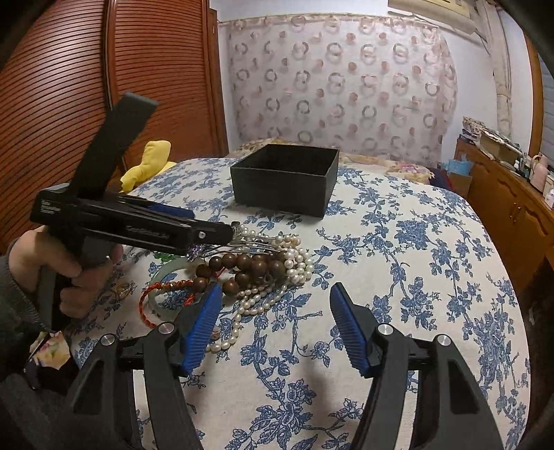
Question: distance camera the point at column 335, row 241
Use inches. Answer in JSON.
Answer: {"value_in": 9.1}

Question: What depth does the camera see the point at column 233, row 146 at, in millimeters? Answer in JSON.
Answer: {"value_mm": 2313}

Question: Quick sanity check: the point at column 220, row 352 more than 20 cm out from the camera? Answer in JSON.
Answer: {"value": false}

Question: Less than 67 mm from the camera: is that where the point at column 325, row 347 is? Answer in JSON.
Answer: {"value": false}

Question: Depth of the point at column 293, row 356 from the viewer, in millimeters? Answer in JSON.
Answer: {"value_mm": 134}

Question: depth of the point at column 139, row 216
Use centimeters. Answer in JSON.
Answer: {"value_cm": 11.0}

